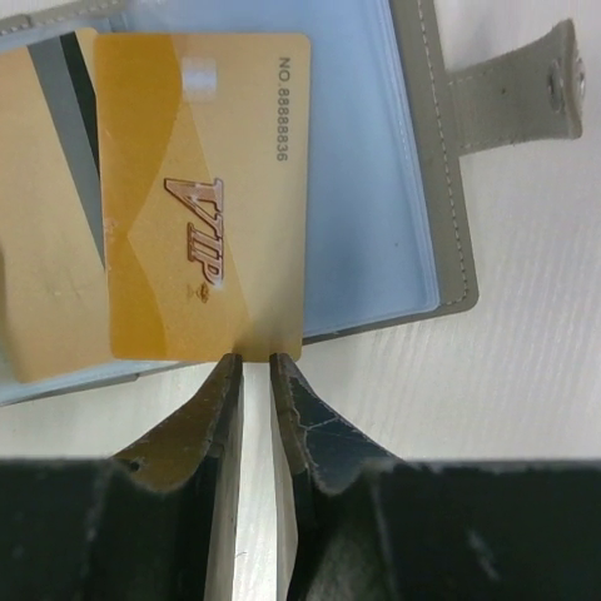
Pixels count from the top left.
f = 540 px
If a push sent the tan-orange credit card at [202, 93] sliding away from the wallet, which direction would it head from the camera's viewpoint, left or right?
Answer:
left
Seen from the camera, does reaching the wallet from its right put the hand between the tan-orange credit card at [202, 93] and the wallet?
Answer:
no
